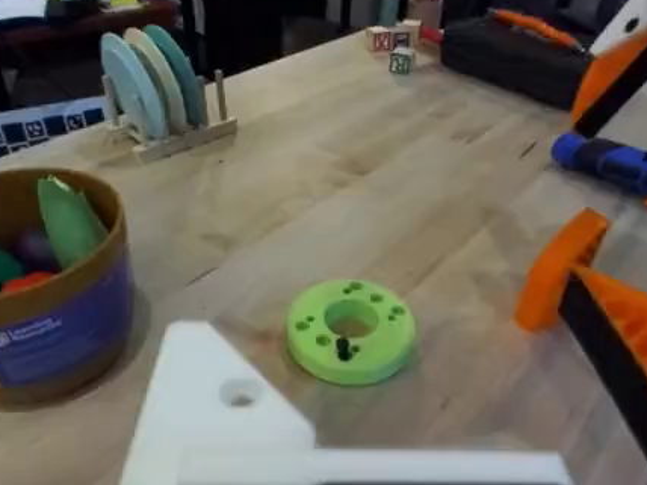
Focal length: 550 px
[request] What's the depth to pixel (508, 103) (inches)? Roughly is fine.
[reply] 30 in
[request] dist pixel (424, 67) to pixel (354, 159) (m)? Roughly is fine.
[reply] 0.33 m
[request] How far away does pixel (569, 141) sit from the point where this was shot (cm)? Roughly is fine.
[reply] 59 cm
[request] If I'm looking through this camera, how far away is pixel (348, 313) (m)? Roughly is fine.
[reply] 0.40 m
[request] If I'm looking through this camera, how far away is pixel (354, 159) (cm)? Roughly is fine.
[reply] 61 cm
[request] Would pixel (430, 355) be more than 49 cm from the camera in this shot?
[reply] nope
